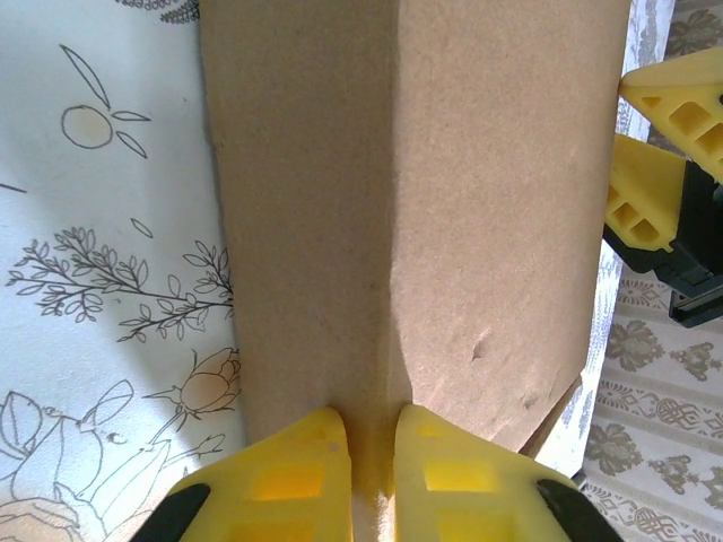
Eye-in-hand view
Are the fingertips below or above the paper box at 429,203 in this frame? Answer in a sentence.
In the frame, the fingertips are below the paper box at 429,203.
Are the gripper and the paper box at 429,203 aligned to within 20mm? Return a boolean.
false
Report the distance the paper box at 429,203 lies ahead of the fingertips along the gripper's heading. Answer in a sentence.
The along-axis distance from the fingertips to the paper box at 429,203 works out to 11mm.
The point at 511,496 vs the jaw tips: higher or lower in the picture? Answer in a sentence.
In the picture, the point at 511,496 appears lower than the jaw tips.
